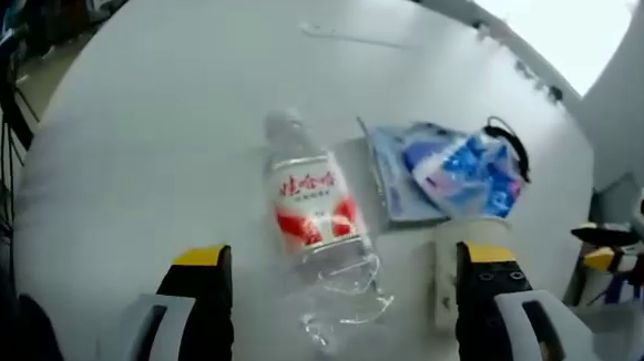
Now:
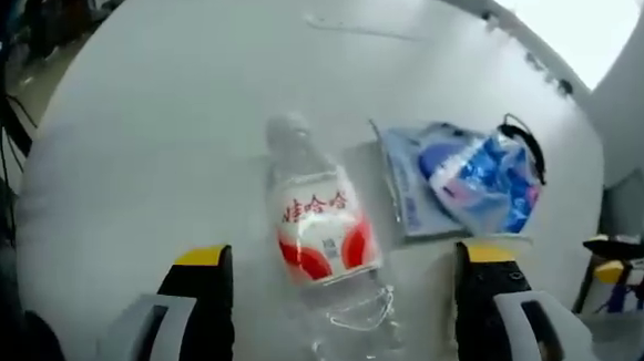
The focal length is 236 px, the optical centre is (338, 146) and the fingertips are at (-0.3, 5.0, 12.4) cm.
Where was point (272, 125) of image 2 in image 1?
[270, 119]
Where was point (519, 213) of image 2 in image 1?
[501, 205]
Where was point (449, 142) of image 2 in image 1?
[433, 140]
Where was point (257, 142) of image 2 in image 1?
[254, 137]
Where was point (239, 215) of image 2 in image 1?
[237, 207]
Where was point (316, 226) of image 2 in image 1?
[309, 199]
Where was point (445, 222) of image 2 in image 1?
[428, 210]
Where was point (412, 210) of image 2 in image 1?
[397, 199]
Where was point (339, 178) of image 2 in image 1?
[329, 162]
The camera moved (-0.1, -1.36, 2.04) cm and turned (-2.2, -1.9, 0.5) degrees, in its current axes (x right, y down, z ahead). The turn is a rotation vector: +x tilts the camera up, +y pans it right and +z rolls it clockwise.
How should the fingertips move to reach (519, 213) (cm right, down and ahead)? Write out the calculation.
Match in image 1: (501, 205)
Lens distortion: too large to triangulate
Depth by eye ≈ 18.0 cm
Right of the camera ≈ 18.4 cm
Down from the camera ≈ 6.7 cm
Offset = (right, down, depth) - fingertips = (18.4, 6.7, 18.0) - (-0.3, 5.0, 12.4) = (18.7, 1.7, 5.6) cm
Between the fingers? no
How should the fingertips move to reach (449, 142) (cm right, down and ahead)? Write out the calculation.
Match in image 1: (433, 140)
Lens distortion: small
Corrected for the turn = (433, 140) rotated by (2.2, 1.9, -0.5) degrees = (442, 130)
Parallax in y = 130 - 142 = -12 px
Pixels from centre = 130 - 146 = -16 px
Depth = (focal length * move down - pixels from centre * move ahead) / parallax = (236 * (-1.36) - (-16) * 2.04) / (-12) = (-320.96 - (-32.64)) / (-12) = -288.32 / (-12) = 24.0 cm
Right of the camera ≈ 12.3 cm
Down from the camera ≈ -0.5 cm
Offset = (right, down, depth) - fingertips = (12.3, -0.5, 24.0) - (-0.3, 5.0, 12.4) = (12.6, -5.5, 11.6) cm
Between the fingers? no
